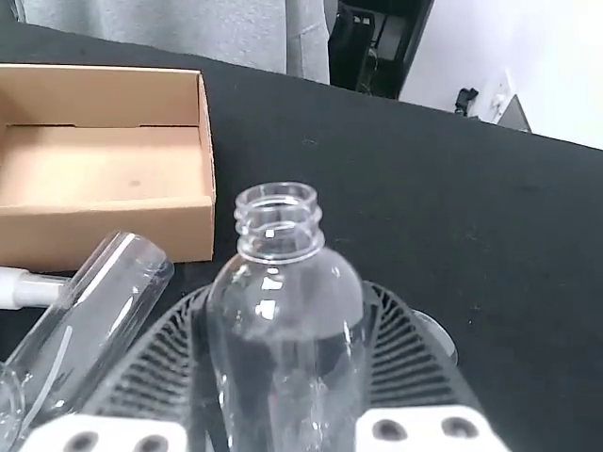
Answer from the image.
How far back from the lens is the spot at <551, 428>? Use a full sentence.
From the viewpoint of this photo, the spot at <551, 428> is 21.6 cm away.
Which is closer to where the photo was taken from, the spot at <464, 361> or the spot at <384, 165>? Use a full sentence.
Between the spot at <464, 361> and the spot at <384, 165>, the one that comes first in depth is the spot at <464, 361>.
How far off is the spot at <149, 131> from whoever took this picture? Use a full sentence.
The distance between the lens and the spot at <149, 131> is 37.5 cm.
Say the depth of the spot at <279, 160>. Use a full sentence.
The depth of the spot at <279, 160> is 35.0 cm.
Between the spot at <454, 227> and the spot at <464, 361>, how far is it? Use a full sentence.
The spot at <464, 361> and the spot at <454, 227> sit about 10.3 cm from each other.
